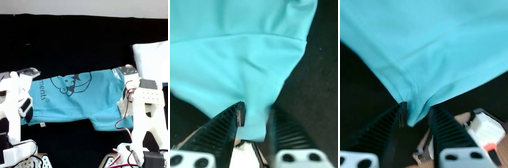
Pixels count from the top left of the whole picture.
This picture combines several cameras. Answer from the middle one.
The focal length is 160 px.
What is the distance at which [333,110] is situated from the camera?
18.8 cm

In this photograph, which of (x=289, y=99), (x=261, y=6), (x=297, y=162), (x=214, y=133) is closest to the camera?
(x=297, y=162)

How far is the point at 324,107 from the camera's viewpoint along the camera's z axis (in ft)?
0.611

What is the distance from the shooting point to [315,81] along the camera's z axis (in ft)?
0.565

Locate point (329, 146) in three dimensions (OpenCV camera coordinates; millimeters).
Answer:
(103, 85, 214)

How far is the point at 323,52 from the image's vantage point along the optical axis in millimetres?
157

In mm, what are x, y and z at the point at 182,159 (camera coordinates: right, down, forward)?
(-33, 35, 73)

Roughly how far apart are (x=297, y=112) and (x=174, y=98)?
15.3 cm

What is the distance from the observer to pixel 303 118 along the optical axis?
7.72 inches

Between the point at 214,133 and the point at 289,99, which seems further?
the point at 289,99

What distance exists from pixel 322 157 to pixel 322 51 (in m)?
0.112

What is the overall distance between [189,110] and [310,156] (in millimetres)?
169

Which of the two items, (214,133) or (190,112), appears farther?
(190,112)

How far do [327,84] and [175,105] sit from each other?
0.184 metres

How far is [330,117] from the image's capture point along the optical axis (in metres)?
0.192

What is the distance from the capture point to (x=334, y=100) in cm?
18.1

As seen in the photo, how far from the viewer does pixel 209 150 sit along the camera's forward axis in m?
0.084
